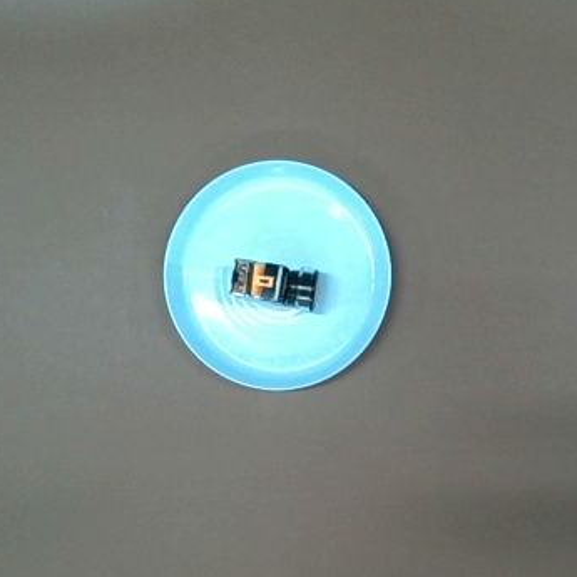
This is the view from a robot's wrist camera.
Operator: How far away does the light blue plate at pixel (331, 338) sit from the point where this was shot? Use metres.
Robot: 0.540 m.
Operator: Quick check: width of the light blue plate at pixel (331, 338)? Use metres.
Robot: 0.186 m.
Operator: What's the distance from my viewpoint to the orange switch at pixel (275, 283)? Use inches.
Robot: 19.9 in.
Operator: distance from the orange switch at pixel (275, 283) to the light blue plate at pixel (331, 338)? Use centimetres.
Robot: 6.8 cm.
